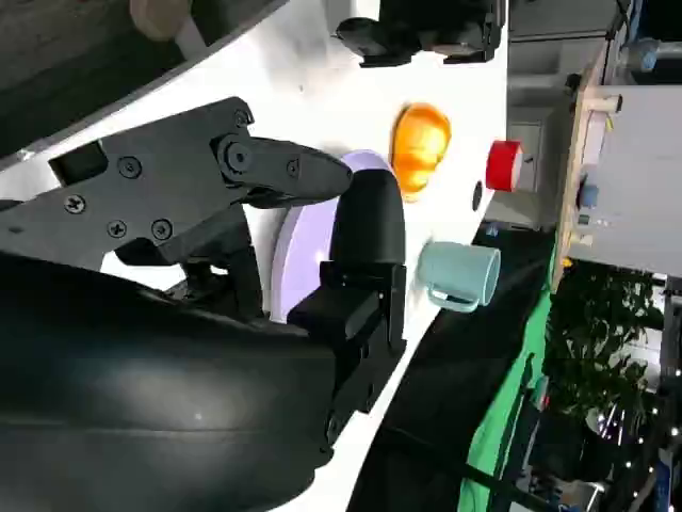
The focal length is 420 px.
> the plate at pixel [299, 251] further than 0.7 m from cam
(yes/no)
no
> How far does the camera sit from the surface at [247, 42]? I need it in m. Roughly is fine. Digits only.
0.24
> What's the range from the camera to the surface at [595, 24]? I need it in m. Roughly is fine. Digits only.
2.02
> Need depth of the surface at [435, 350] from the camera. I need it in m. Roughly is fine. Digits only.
0.98
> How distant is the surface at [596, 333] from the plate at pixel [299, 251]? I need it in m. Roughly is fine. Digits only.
4.22
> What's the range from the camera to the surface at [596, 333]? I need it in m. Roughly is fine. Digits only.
3.76
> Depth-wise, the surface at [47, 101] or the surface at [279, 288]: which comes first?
surface at [279, 288]
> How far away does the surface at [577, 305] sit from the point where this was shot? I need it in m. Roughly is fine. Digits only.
3.75
